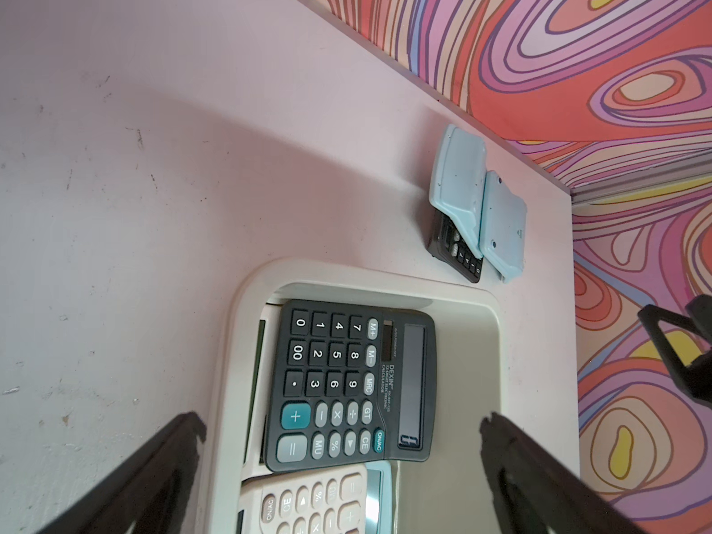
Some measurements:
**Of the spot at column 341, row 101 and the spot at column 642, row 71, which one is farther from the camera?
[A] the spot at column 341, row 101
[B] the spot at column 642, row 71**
B

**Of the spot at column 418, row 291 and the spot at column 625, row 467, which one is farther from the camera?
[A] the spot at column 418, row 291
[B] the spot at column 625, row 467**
B

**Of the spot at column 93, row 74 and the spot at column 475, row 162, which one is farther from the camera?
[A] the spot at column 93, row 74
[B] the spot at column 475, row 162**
B

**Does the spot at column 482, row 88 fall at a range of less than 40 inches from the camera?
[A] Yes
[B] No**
A

